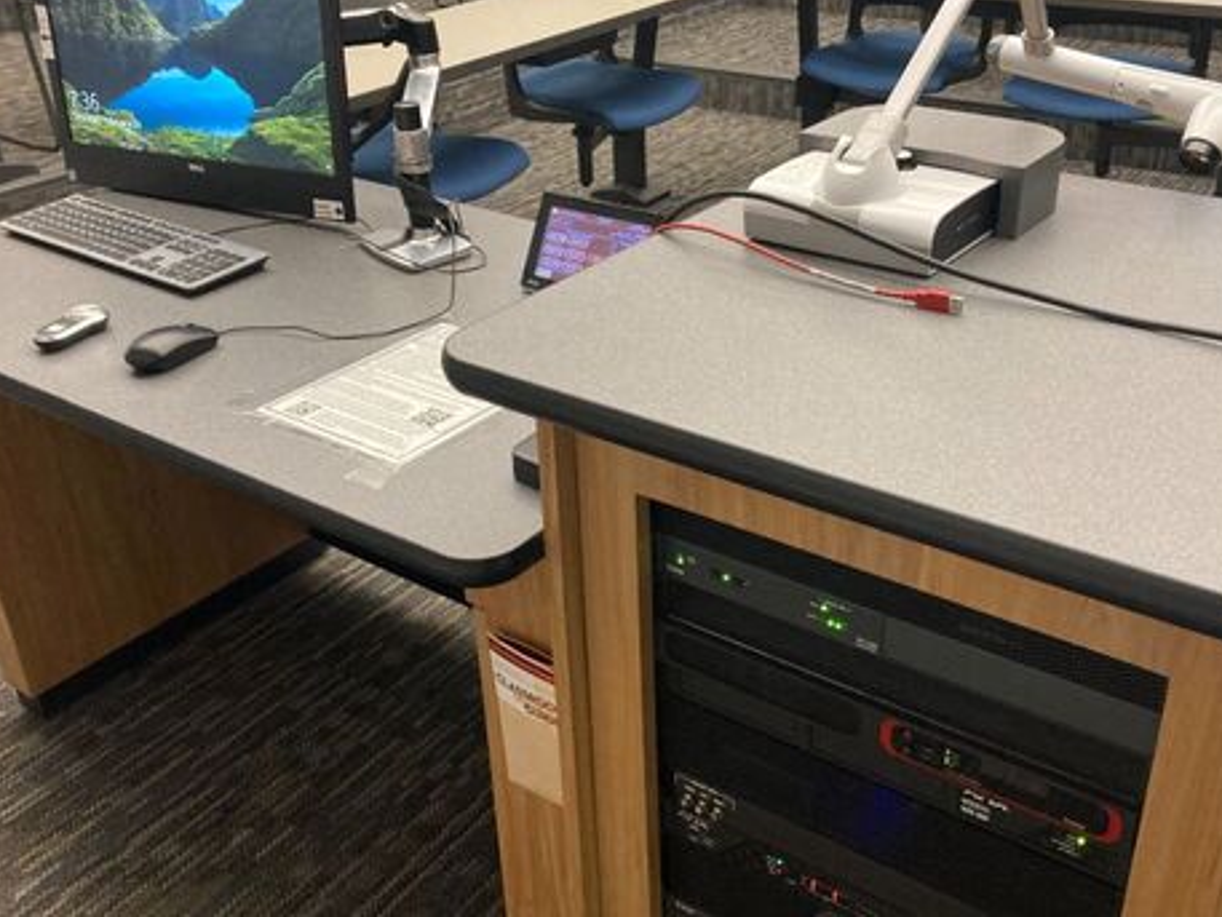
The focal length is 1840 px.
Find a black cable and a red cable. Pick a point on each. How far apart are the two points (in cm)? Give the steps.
Black cable: pixel (375, 332), depth ≈ 209.5 cm
Red cable: pixel (803, 268), depth ≈ 168.2 cm
Gap in the image plane ≈ 46.6 cm
Depth gap = 209.5 - 168.2 = 41.3 cm
Distance = √(gap in the image plane² + depth gap²) = √(46.6² + 41.3²) = 62.3 cm
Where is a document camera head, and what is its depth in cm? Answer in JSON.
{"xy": [1153, 94], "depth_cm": 173.1}
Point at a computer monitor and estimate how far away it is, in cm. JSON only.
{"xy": [199, 60], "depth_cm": 226.8}
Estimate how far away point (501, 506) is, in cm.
179.0
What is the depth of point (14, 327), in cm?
212.7
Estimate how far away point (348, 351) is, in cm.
205.7
